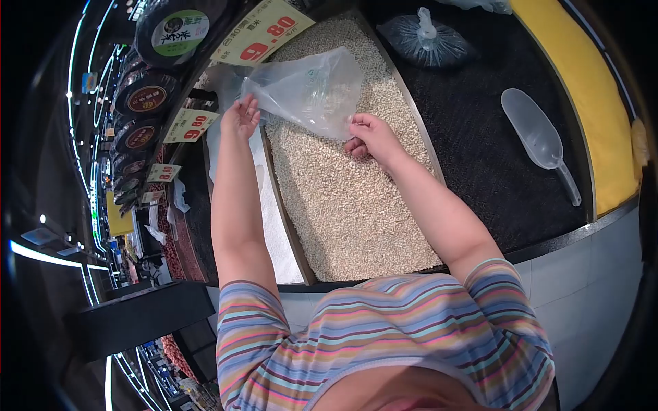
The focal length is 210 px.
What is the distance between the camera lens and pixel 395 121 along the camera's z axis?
0.386 m

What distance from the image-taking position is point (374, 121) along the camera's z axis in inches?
13.64

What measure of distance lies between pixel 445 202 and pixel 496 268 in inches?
5.24

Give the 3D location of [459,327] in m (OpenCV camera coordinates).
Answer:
(0.134, 0.121, 0.168)

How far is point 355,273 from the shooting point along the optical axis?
521mm

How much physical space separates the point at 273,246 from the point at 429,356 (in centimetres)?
58.1

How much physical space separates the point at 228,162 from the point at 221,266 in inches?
7.08

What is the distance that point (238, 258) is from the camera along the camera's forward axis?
0.961 feet

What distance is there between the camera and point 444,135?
0.353 meters

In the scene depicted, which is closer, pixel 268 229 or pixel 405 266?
pixel 405 266

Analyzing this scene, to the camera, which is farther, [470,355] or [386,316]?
[386,316]

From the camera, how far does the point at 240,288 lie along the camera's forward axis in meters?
0.254

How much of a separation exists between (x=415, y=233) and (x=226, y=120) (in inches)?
18.11

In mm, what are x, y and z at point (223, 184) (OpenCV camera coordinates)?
(-192, -49, 332)

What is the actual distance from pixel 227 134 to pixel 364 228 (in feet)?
1.166

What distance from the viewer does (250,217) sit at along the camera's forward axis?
0.336 m

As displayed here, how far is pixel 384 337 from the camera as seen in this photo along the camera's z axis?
0.197 meters

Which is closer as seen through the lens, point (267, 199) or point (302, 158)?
point (302, 158)

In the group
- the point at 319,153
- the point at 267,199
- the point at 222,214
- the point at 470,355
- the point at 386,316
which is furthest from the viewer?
the point at 267,199

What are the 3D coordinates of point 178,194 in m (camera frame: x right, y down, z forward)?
(-0.766, -0.088, 0.840)

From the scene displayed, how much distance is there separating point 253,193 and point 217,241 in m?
0.108

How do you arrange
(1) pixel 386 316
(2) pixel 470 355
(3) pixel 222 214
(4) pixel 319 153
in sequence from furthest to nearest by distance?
(4) pixel 319 153 > (3) pixel 222 214 > (1) pixel 386 316 > (2) pixel 470 355

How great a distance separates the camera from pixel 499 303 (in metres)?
0.167
